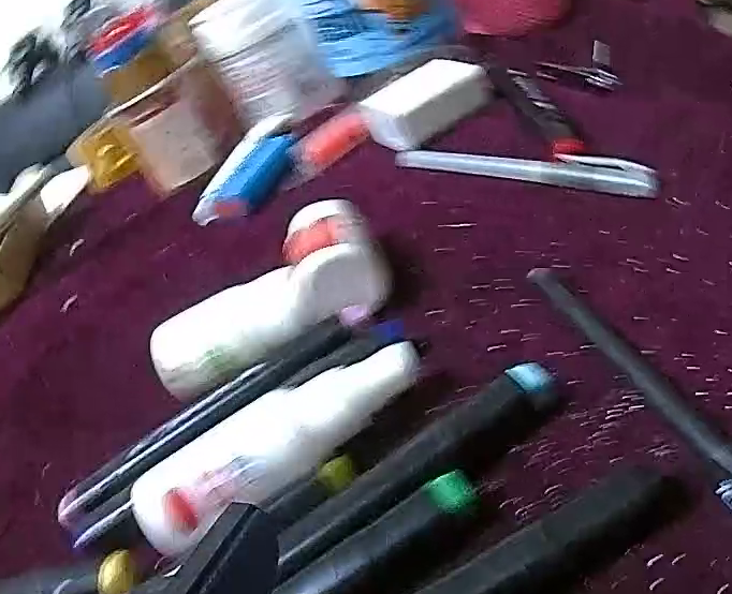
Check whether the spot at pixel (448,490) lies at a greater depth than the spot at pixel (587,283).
No.

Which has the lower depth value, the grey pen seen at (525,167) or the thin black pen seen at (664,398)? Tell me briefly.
It's the thin black pen.

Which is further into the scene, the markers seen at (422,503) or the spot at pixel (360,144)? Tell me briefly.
The spot at pixel (360,144) is deeper.

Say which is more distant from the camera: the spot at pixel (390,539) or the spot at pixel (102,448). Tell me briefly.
The spot at pixel (102,448) is the more distant one.

